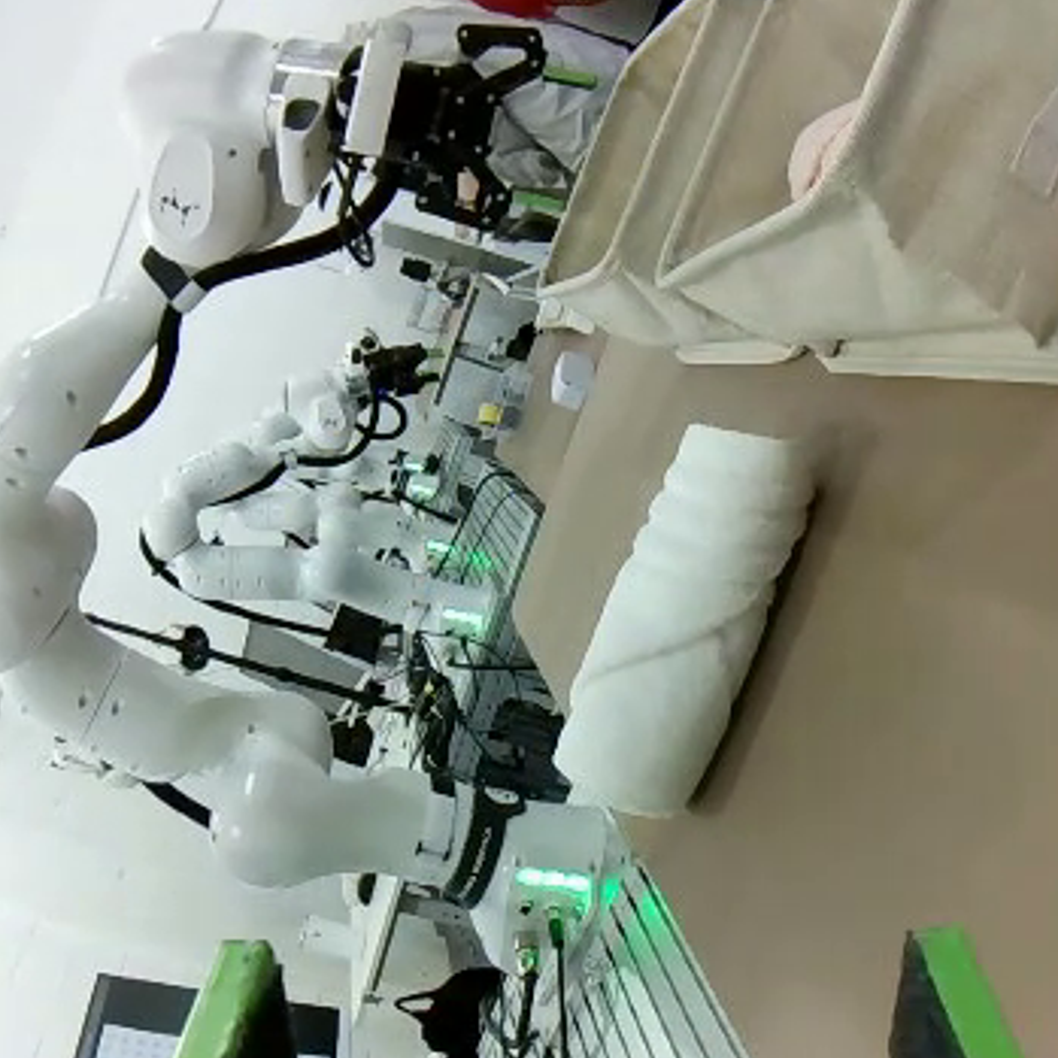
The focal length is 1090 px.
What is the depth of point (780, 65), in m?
0.565
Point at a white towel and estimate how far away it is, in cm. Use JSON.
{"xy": [683, 616], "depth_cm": 56.3}
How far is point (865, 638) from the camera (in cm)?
49.5
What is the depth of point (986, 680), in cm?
40.2
